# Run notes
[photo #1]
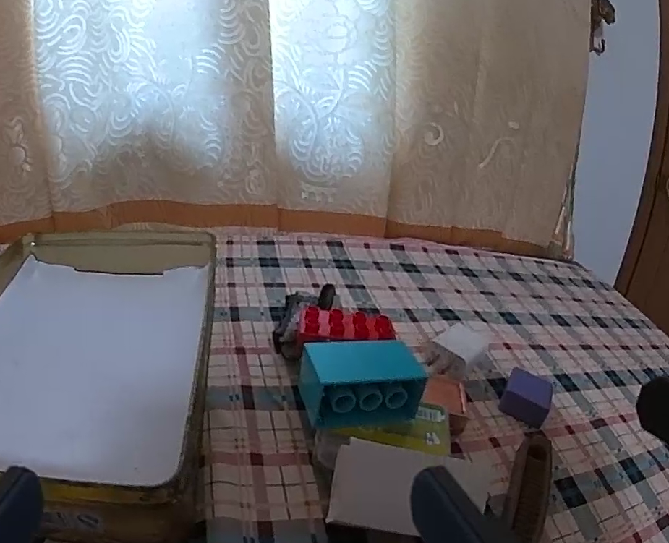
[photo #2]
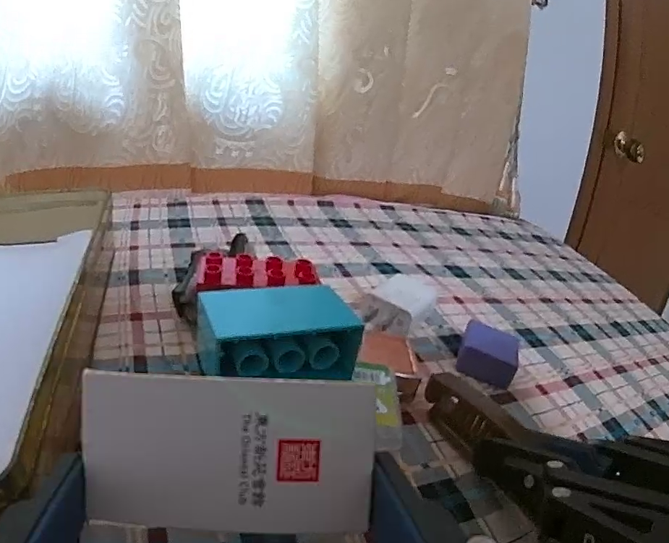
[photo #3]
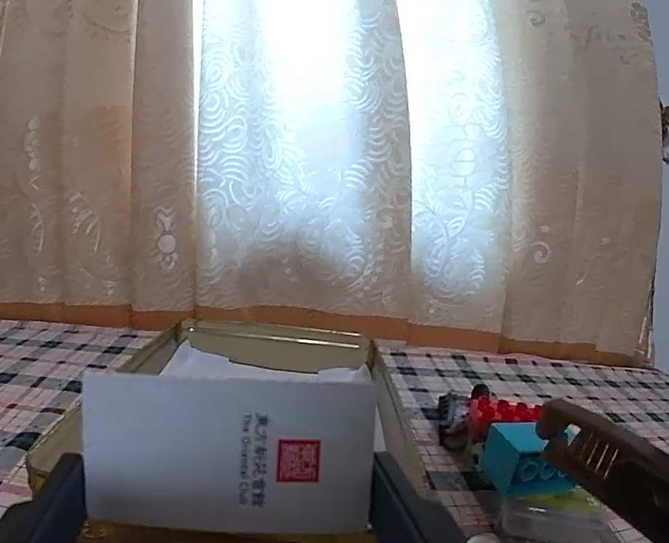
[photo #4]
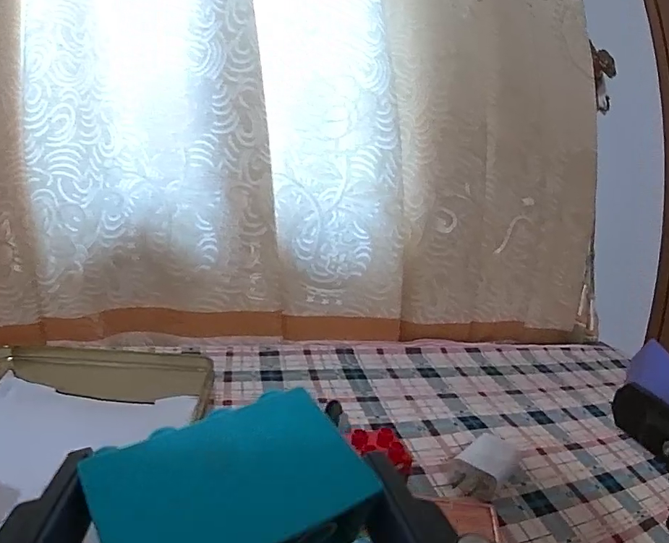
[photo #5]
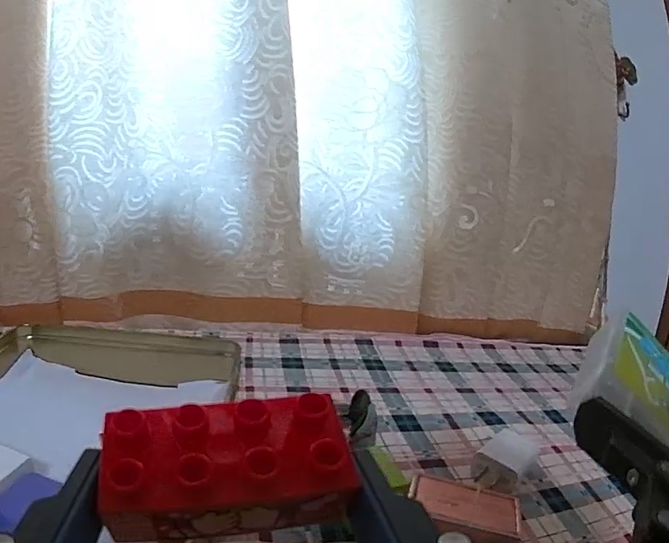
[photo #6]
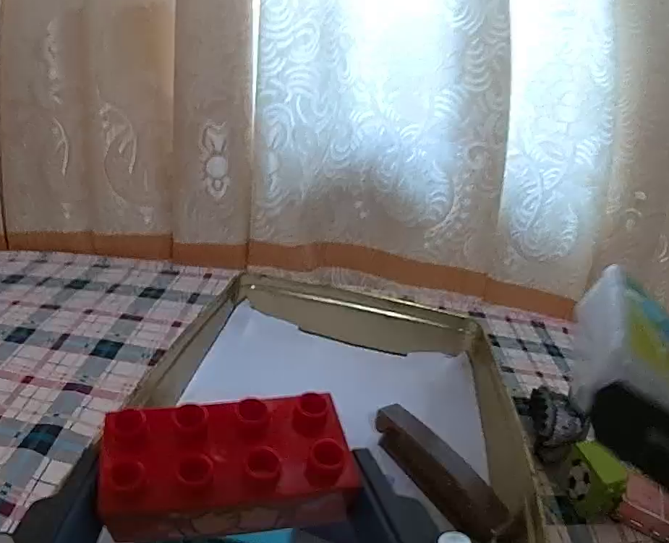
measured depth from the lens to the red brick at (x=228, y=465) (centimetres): 9
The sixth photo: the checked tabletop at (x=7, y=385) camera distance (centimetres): 23
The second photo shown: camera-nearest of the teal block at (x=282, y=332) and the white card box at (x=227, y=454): white card box
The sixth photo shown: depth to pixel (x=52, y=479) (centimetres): 18
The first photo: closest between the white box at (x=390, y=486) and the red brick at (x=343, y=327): white box
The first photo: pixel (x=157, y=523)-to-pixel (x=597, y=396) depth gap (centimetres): 20
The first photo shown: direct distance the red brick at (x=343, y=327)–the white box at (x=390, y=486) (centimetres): 11
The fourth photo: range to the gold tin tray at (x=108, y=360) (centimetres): 32
